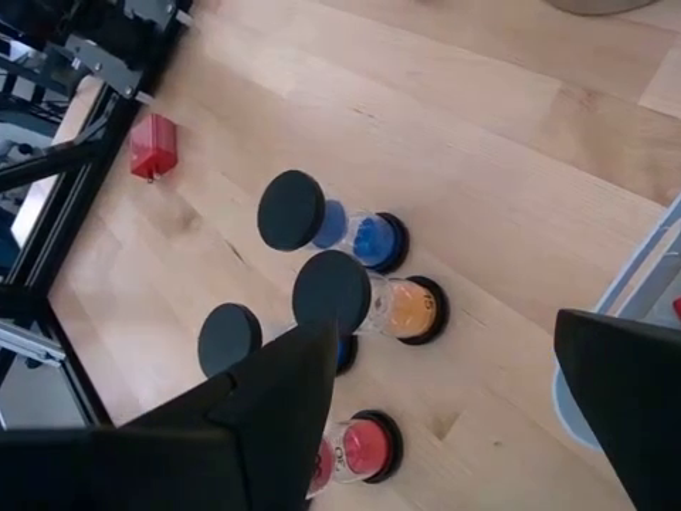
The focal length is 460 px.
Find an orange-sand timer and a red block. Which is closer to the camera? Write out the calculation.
Orange-sand timer: at (397, 307), depth: about 26.9 cm
Red block: at (153, 144), depth: about 48.7 cm
Comparison: 26.9 < 48.7
Closer: orange-sand timer
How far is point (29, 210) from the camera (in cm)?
63.5
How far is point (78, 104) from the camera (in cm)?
63.4
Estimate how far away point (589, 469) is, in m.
0.244
